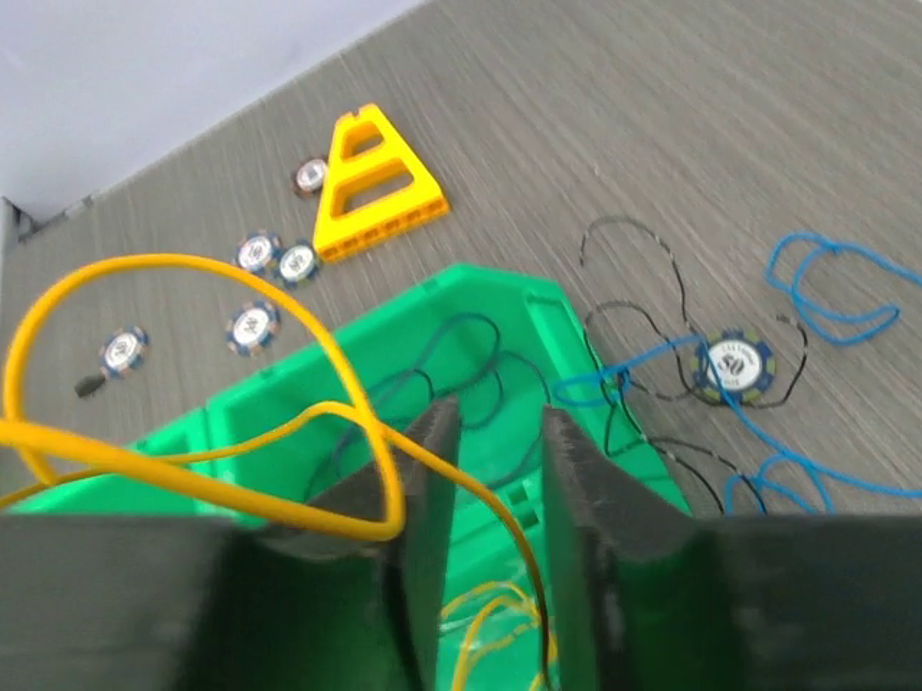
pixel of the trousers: Trousers not visible.
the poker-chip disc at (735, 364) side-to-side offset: Right: 11.6 centimeters.
